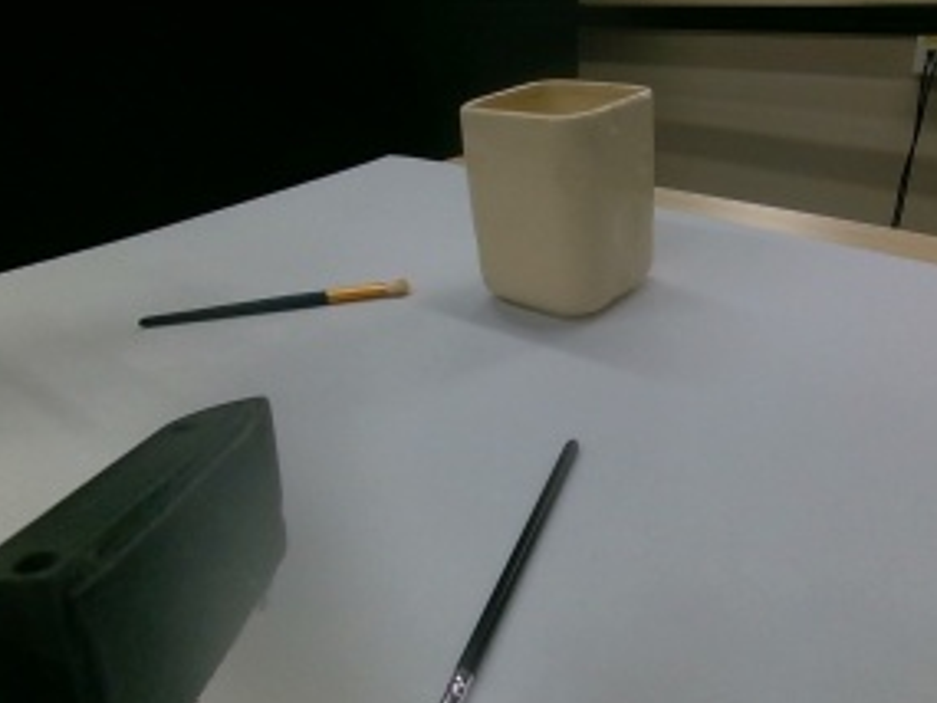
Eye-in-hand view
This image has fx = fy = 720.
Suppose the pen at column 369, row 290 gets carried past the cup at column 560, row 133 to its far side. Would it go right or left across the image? right
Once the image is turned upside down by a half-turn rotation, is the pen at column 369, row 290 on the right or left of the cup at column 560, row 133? right
